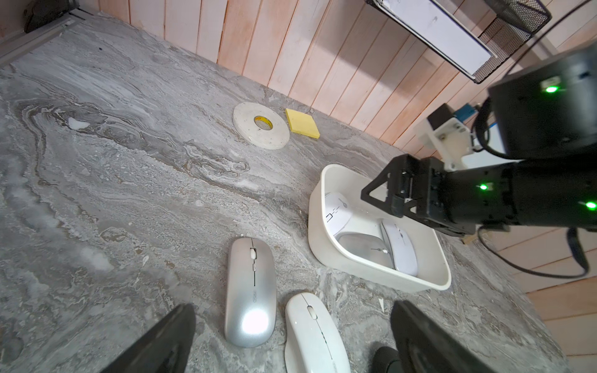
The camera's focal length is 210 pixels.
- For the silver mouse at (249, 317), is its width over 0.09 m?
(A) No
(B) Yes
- A
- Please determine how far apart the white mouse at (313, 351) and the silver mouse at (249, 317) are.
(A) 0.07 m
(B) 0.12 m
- A
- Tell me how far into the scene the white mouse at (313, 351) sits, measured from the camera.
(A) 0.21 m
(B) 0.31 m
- A
